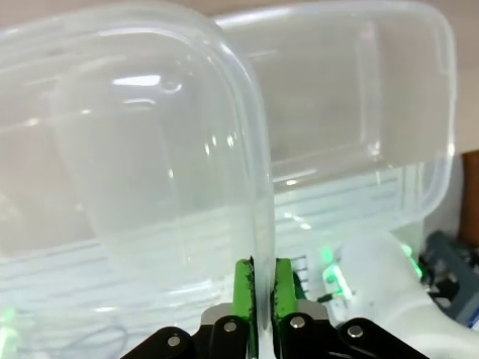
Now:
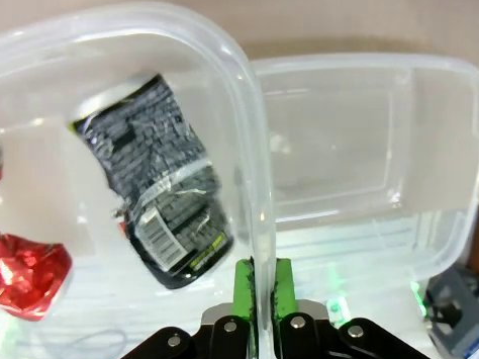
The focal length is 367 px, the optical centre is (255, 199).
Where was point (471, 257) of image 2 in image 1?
[461, 229]
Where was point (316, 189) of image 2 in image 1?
[296, 148]
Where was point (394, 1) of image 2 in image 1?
out of view
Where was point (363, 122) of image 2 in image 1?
[333, 78]
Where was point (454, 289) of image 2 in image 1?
[448, 263]
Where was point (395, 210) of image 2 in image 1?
[376, 163]
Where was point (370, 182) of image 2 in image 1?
[348, 137]
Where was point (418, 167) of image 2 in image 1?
[393, 118]
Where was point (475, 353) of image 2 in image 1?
[477, 323]
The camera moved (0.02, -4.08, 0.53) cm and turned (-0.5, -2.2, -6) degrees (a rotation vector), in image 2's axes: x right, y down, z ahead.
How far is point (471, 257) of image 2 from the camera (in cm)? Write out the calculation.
In image 1: (461, 229)
Lens distortion: too large to triangulate
Estimated depth ≈ 160.1 cm
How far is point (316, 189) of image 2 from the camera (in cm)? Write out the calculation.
In image 1: (296, 148)
Lens distortion: small
Without the rotation = (296, 148) rotated by (0.5, 2.2, 6) degrees = (316, 150)
Shift in y = 150 - 189 = -39 px
Pixels from centre = 150 - 199 = -49 px
Depth = (focal length × move down - pixels from centre × move ahead) / shift = (367 × (-4.08) - (-49) × 0.53) / (-39) = (-1497.36 - (-25.97)) / (-39) = -1471.39 / (-39) = 37.7 cm
